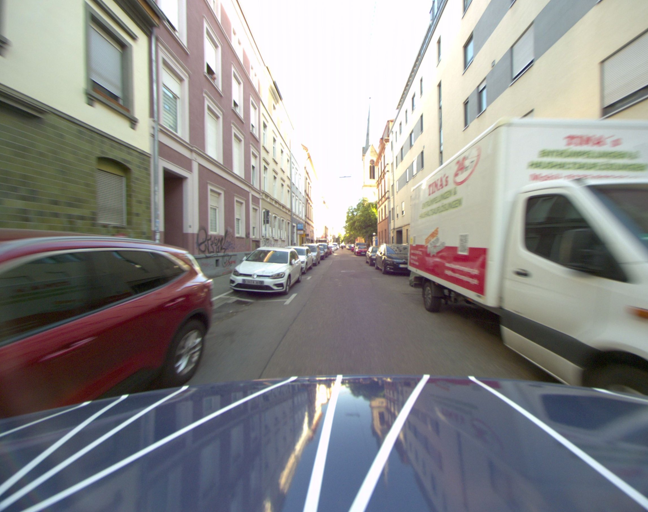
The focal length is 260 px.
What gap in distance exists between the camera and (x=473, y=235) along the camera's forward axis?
355 cm

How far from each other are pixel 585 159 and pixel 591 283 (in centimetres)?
200

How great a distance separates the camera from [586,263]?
1.86 metres

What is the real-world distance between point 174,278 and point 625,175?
541 cm

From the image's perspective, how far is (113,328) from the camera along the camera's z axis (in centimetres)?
217

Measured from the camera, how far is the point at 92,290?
6.94ft

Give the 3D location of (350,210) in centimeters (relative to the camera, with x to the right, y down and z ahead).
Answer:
(604, -1005, 5663)

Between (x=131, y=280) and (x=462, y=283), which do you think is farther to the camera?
(x=462, y=283)

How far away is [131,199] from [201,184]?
3561mm

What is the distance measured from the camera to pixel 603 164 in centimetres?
278

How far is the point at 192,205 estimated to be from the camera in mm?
9958

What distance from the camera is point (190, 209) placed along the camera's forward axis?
990 cm

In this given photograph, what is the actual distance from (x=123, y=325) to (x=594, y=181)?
509 centimetres

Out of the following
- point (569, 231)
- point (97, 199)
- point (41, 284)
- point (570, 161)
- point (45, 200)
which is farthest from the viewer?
point (97, 199)

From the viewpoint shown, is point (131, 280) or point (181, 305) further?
point (181, 305)

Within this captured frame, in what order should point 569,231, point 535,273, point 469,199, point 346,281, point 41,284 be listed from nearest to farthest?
1. point 41,284
2. point 569,231
3. point 535,273
4. point 469,199
5. point 346,281

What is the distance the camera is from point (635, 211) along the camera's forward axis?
1.97 meters

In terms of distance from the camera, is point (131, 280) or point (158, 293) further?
point (158, 293)

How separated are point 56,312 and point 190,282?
1.58m

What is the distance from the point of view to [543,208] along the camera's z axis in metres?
2.50

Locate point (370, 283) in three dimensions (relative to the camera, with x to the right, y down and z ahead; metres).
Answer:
(2.00, 1.15, 10.80)

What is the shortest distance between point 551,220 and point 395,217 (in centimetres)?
2761

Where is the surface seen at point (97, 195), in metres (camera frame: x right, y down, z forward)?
(-5.44, -1.48, 6.54)
